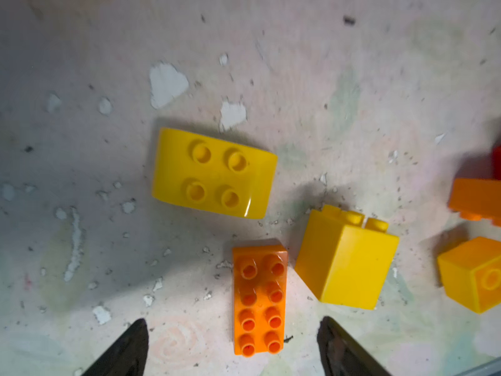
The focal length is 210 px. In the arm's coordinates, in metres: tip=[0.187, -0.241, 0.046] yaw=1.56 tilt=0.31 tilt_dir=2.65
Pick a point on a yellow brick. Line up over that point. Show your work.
Yellow brick: pixel (214, 175)
Where the gripper would land: (222, 280)
Error right in the image ≈ -0.006 m
Error up in the image ≈ 0.061 m
Image right, in the arm's axes = (cos(yaw), sin(yaw)) = (cos(1.56), sin(1.56)) = (0.011, 1.000)
Image up, in the arm's axes = (-sin(yaw), cos(yaw)) = (-1.000, 0.011)
Move = error right × image right + error up × image up = -0.006 × (0.011, 1.000) + 0.061 × (-1.000, 0.011) = (-0.061, -0.005) m
New position = tip + move = (0.187, -0.241) + (-0.061, -0.005) = (0.126, -0.246) m
Length of the move = √((-0.061)² + (-0.005)²) = 0.061 m
Already lined up (within 0.02 m)? 0.061 ≥ 0.02, so no
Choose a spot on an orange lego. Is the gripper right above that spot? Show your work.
Orange lego: pixel (260, 263)
Where the gripper would land: (222, 280)
Error right in the image ≈ 0.021 m
Error up in the image ≈ 0.013 m
Image right, in the arm's axes = (cos(yaw), sin(yaw)) = (cos(1.56), sin(1.56)) = (0.011, 1.000)
Image up, in the arm's axes = (-sin(yaw), cos(yaw)) = (-1.000, 0.011)
Move = error right × image right + error up × image up = 0.021 × (0.011, 1.000) + 0.013 × (-1.000, 0.011) = (-0.013, 0.021) m
New position = tip + move = (0.187, -0.241) + (-0.013, 0.021) = (0.174, -0.220) m
Length of the move = √((-0.013)² + 0.021²) = 0.025 m
Lined up (within 0.02 m)? 0.025 ≥ 0.02, so no
